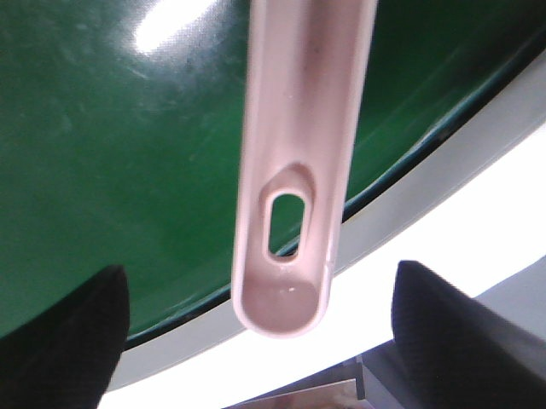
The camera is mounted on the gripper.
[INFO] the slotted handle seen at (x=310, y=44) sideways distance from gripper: 0.6 in to the right
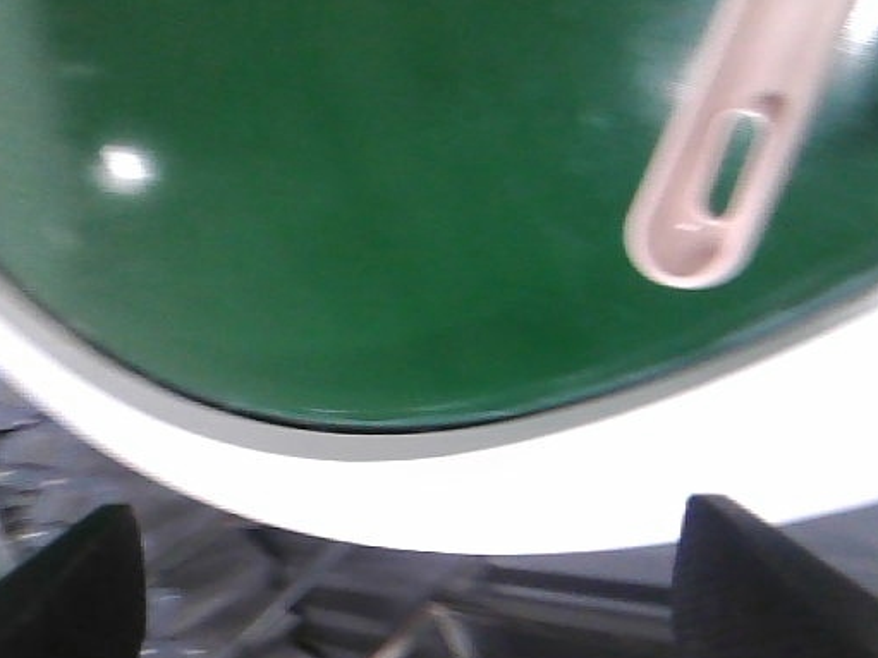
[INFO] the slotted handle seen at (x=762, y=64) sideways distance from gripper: 3.4 in to the right
